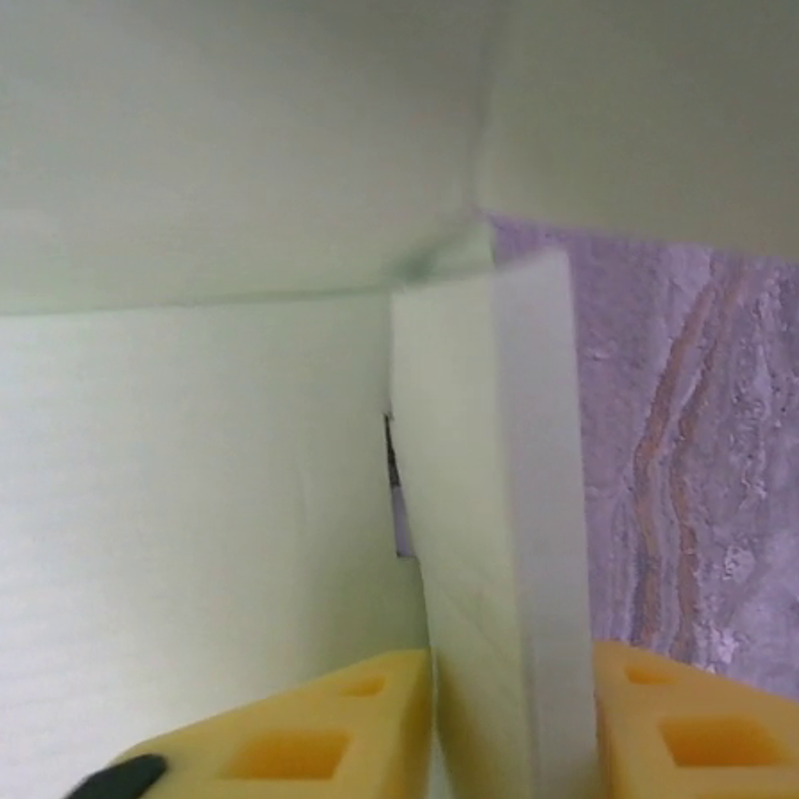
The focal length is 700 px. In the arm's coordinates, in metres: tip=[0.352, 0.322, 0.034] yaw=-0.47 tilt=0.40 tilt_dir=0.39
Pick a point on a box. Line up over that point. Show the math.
Box: pixel (496, 521)
Going straight down, the gripper lands at: (505, 677)
Error right in the picture ≈ -0.006 m
Error up in the picture ≈ 0.027 m
Picture right, in the arm's axes = (cos(yaw), sin(yaw)) = (cos(-0.47), sin(-0.47)) = (0.892, -0.453)
Picture up, in the arm's axes = (-sin(yaw), cos(yaw)) = (0.453, 0.892)
Move = error right × picture right + error up × picture up = -0.006 × (0.892, -0.453) + 0.027 × (0.453, 0.892) = (0.007, 0.027) m
Goal = tip + move = (0.352, 0.322) + (0.007, 0.027) = (0.359, 0.349) m
Length of the move = √(0.007² + 0.027²) = 0.028 m
Lined up before the move (within 0.02 m)? 0.028 ≥ 0.02, so no
